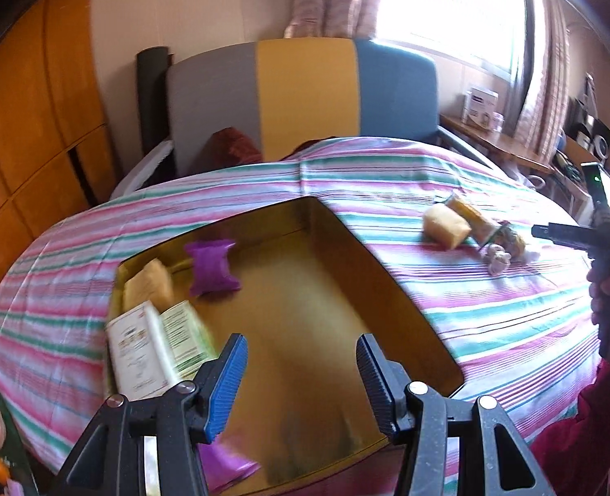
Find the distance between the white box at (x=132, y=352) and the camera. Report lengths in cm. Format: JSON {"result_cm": 16.1}
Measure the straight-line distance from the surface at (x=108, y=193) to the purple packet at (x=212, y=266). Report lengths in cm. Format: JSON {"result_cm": 116.5}
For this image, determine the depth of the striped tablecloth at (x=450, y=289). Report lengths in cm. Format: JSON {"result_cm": 27.2}
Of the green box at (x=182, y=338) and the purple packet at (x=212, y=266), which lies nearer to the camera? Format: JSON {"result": "green box"}
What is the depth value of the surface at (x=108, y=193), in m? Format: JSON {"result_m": 0.952}
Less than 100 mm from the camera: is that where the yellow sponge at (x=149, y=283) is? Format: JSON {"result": false}
